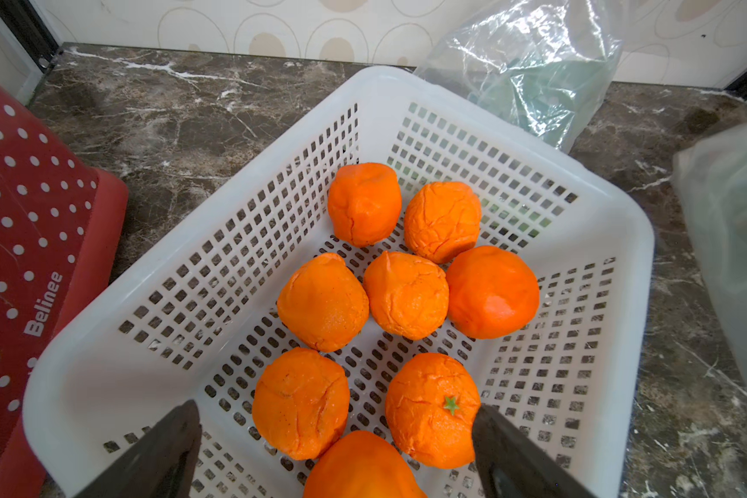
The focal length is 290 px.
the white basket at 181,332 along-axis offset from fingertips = 10.0 centimeters
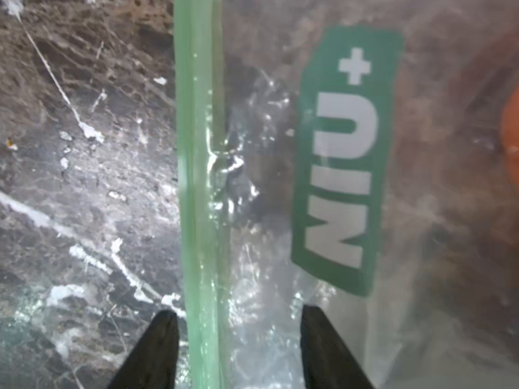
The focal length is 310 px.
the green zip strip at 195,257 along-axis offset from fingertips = 3.4 centimeters
